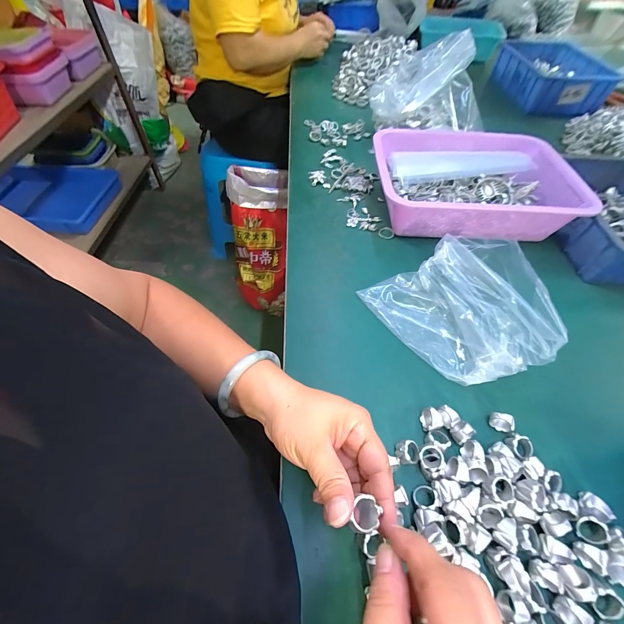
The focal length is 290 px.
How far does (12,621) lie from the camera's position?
97 mm

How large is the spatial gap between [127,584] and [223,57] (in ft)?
3.611

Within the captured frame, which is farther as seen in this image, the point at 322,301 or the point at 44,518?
the point at 322,301

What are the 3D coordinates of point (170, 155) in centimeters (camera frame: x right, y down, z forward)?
(-80.0, -88.4, 165.7)

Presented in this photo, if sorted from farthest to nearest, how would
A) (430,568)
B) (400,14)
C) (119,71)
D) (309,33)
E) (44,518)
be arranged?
(119,71) → (400,14) → (309,33) → (430,568) → (44,518)

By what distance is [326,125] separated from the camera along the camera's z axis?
0.670 m

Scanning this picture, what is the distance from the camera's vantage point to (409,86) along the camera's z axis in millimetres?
560

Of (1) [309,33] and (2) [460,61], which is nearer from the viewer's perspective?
(2) [460,61]

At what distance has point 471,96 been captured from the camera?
63.7cm

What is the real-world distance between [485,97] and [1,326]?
1.300 metres

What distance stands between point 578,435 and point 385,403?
0.202 m

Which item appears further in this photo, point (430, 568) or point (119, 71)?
point (119, 71)

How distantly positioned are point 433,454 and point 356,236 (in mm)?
322

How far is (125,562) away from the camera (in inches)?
4.91

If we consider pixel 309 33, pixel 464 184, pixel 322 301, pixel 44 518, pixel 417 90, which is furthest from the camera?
pixel 309 33

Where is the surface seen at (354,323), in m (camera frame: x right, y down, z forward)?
(0.055, 0.015, 0.382)

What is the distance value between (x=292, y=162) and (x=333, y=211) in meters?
0.185

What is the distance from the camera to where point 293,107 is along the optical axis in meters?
0.722

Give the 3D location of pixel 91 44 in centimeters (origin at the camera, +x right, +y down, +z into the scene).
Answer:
(-80.7, -97.9, 107.0)

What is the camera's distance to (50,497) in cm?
11.7

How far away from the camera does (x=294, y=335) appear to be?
37.3 centimetres

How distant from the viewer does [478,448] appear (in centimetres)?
27.3

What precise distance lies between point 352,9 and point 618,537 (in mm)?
1497
